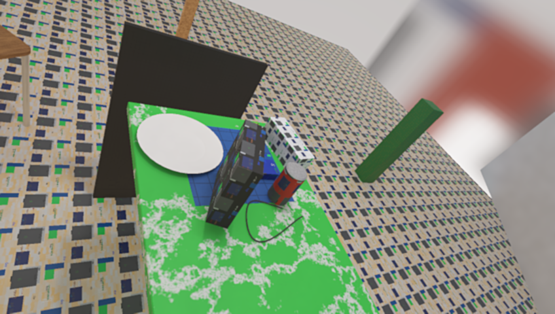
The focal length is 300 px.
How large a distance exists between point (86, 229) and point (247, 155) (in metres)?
1.138

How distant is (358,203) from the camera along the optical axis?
2.543m

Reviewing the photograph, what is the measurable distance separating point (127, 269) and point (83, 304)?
20.0 centimetres

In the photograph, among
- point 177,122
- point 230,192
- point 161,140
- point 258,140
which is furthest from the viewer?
point 177,122

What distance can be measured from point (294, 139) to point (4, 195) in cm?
129.3

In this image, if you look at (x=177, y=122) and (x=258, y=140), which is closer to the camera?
(x=258, y=140)

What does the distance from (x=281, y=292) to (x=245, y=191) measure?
0.244m

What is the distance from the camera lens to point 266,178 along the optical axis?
90.5 cm

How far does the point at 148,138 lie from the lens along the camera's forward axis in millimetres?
784

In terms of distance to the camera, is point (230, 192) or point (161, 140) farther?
point (161, 140)

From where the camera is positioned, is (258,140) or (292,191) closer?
(258,140)

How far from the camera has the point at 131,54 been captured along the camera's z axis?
103.0 cm

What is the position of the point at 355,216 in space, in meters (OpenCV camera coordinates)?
(0.629, 0.477, 2.401)

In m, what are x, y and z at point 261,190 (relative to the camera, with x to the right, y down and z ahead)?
(-0.047, 0.098, 0.866)

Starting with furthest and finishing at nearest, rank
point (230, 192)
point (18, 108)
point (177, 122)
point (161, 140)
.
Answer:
1. point (18, 108)
2. point (177, 122)
3. point (161, 140)
4. point (230, 192)

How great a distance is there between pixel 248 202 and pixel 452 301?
7.210ft

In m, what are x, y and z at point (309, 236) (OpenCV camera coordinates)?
(0.090, 0.221, 0.830)

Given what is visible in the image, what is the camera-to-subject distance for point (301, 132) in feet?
9.670

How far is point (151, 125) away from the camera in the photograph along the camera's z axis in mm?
823

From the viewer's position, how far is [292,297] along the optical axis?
671 mm

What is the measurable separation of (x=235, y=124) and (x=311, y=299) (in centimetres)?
60.8

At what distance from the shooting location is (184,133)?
874 millimetres

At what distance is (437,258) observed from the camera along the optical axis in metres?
2.528
